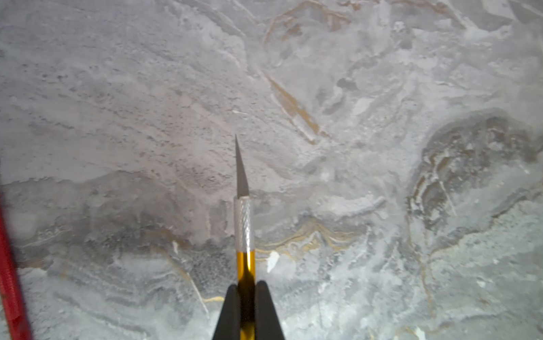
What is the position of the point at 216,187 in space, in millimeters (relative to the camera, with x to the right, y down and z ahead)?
(-35, 10, 142)

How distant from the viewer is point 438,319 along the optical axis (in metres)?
0.176

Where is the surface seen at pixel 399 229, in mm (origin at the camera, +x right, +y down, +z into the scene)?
(88, 38, 171)

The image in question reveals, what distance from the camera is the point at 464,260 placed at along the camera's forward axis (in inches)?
7.16

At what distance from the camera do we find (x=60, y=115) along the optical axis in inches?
4.80

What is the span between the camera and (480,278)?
0.606 feet

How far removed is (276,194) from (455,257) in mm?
138

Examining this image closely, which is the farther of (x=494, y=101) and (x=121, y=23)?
(x=494, y=101)

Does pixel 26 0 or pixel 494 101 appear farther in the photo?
pixel 494 101

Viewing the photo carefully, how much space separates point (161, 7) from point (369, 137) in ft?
0.524

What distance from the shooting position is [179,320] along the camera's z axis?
13.6cm

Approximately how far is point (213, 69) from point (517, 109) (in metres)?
0.231

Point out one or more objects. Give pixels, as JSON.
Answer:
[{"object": "yellow-handled carving knife", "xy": [242, 223]}]

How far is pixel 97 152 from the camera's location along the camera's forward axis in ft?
0.414

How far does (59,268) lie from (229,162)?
0.114 metres

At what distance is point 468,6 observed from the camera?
7.38 inches

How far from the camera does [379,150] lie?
6.64 inches

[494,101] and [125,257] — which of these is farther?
[494,101]
